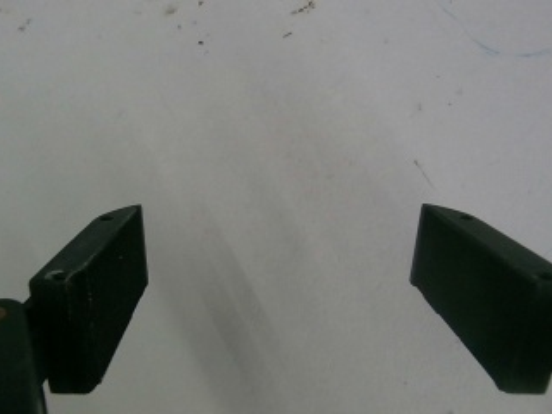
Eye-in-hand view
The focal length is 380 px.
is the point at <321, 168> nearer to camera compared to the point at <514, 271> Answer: No
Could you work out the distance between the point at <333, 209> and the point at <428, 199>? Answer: About 4.3 centimetres
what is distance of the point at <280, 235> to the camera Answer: About 16.1 centimetres
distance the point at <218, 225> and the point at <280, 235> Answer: About 2.7 centimetres
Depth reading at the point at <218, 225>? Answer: About 15.8 centimetres
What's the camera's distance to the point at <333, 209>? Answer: About 16.6 centimetres
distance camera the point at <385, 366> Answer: About 15.6 centimetres
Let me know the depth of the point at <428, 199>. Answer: About 17.2 centimetres
